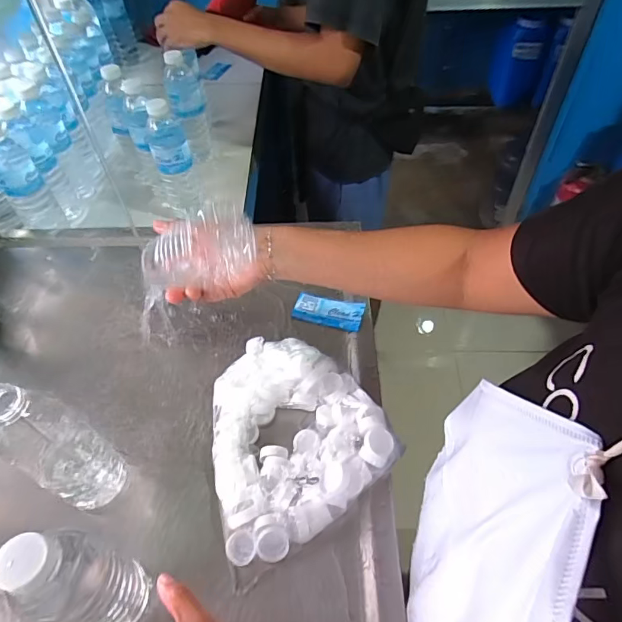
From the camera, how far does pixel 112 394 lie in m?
0.578

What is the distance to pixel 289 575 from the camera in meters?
0.455

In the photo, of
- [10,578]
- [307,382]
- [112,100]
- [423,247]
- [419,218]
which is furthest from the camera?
[419,218]

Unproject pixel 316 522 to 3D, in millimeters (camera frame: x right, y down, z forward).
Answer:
(6, 213, 457)

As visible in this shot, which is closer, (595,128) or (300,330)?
(300,330)

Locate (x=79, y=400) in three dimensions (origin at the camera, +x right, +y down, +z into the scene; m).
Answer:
(-0.287, 0.111, 0.577)

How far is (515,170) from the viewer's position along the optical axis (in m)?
1.796

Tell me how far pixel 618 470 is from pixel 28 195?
81.6 centimetres

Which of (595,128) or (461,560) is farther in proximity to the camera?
(595,128)

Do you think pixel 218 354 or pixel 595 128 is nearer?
pixel 218 354

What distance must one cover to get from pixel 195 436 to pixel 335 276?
0.838ft

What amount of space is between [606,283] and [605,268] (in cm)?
1.1

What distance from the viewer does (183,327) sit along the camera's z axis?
63.5 centimetres

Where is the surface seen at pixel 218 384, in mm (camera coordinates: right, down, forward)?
(-113, 90, 566)

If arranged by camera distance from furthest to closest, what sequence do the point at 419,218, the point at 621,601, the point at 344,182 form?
the point at 419,218 → the point at 344,182 → the point at 621,601

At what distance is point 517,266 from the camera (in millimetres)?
376

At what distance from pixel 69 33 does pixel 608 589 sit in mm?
1125

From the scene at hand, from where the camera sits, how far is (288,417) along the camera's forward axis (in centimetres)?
56.5

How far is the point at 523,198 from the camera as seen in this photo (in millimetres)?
1806

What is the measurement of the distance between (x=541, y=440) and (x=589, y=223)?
5.78 inches

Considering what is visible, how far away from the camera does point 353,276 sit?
47.5 cm

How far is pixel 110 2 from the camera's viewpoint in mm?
1124

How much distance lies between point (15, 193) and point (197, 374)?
0.416 metres
